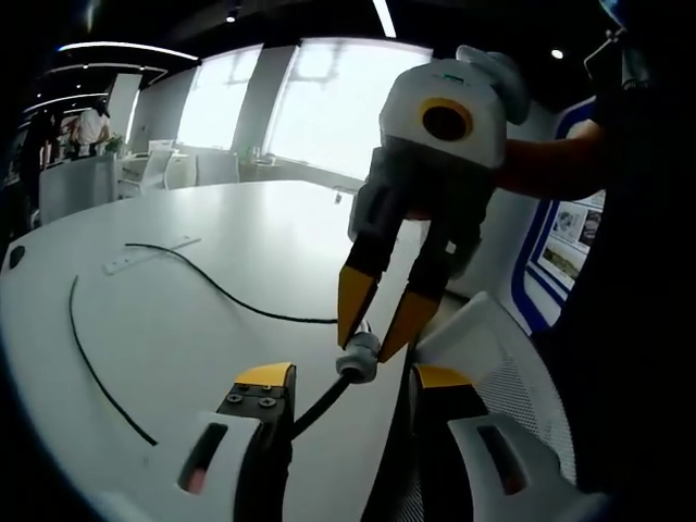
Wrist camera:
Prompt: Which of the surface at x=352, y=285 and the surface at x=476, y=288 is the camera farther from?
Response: the surface at x=476, y=288

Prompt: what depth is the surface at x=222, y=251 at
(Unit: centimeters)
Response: 51.6 cm

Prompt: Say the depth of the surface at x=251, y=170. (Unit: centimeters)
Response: 229.1 cm

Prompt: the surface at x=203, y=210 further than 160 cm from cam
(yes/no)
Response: no

